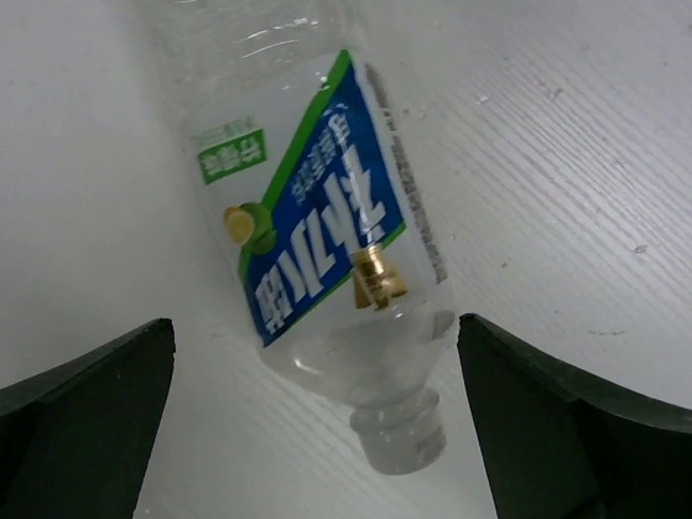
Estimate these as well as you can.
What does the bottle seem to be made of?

Clear plastic

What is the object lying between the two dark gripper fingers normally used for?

It is normally used for holding a drink.

depth from camera for pixel [103, 426]

10.2 centimetres

Is the distance from the camera to pixel [614, 8] greater than the distance to pixel [320, 283]?

yes

Which of the blue-and-green label at [318, 223] and pixel [480, 204] is at the front, depth-wise?

the blue-and-green label at [318, 223]

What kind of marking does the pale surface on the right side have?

Fine parallel lines

